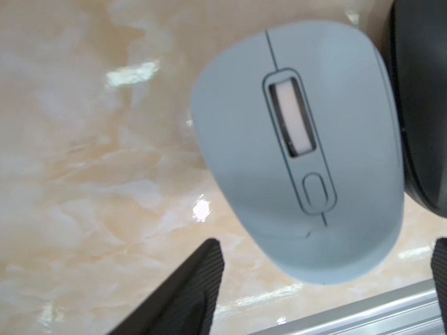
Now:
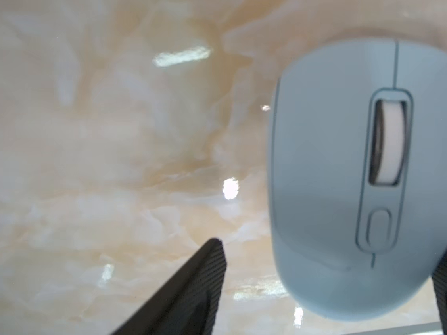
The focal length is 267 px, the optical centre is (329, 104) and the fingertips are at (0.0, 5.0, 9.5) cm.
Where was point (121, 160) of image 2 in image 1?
[15, 152]
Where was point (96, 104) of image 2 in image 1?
out of view
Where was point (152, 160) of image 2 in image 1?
[52, 149]
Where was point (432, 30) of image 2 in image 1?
out of view
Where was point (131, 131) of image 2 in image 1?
[22, 119]
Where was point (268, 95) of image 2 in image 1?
[167, 69]
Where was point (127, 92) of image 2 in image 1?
[8, 75]
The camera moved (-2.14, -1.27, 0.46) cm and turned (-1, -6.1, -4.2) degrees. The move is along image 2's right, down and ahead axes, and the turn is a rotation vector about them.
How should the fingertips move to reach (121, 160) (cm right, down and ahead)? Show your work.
In image 1: (15, 152)
Lens distortion: small
Corrected for the turn = (15, 152) rotated by (1, 6.1, 4.2) degrees = (74, 123)
Disparity in x = 74 - 121 = -47 px
Pixels from centre = 74 - 329 = -255 px
Depth = (focal length * move right - pixels from centre * move ahead) / disparity = (267 * (-2.14) - (-255) * 0.46) / (-47) = (-571.38 - (-117.3)) / (-47) = -454.08 / (-47) = 9.7 cm
Right of the camera = (x - centre x) * depth / focal length = (121 - 329) * 9.7 / 267 = -7.6 cm
Down from the camera = (y - centre y) * depth / focal length = (160 - 104) * 9.7 / 267 = 2.0 cm
Offset = (right, down, depth) - fingertips = (-7.6, 2.0, 9.7) - (0.0, 5.0, 9.5) = (-7.6, -3.0, 0.2) cm
Between the fingers? no
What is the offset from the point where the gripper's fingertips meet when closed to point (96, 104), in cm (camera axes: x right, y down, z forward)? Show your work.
In image 1: out of view, so can't triangulate
Depth by eye ~ 8.4 cm
Right of the camera = (x - centre x) * depth / focal length = (96 - 329) * 8.4 / 267 = -7.3 cm
Down from the camera = (y - centre y) * depth / focal length = (104 - 104) * 8.4 / 267 = 0.0 cm
Offset = (right, down, depth) - fingertips = (-7.3, 0.0, 8.4) - (0.0, 5.0, 9.5) = (-7.3, -5.0, -1.1) cm
Between the fingers? no
